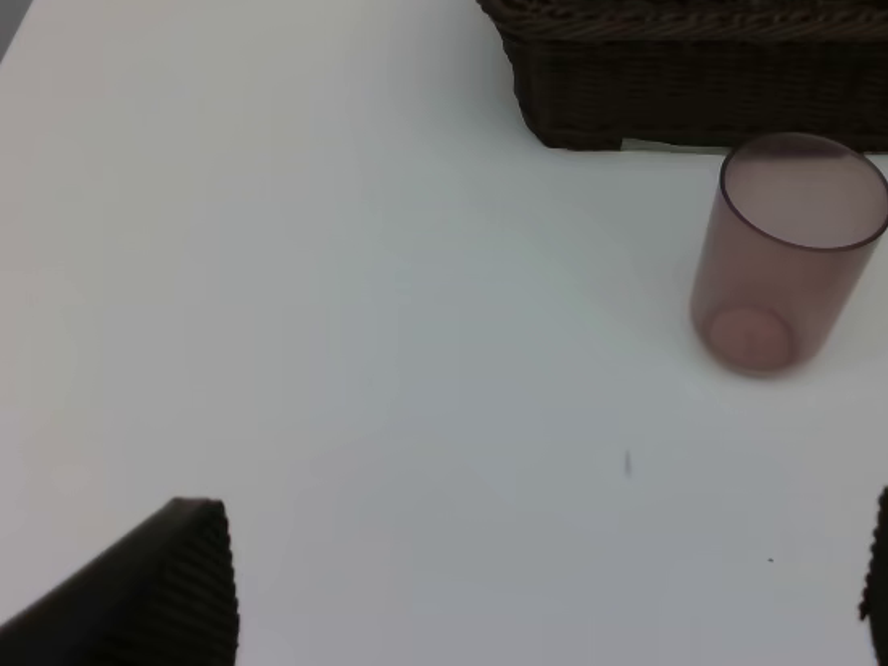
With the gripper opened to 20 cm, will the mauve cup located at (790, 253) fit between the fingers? Yep.
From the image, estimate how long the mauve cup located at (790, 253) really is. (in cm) ~10.6 cm.
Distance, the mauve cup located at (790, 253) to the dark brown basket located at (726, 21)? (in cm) ~13.7 cm.
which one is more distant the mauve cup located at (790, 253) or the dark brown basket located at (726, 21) The dark brown basket.
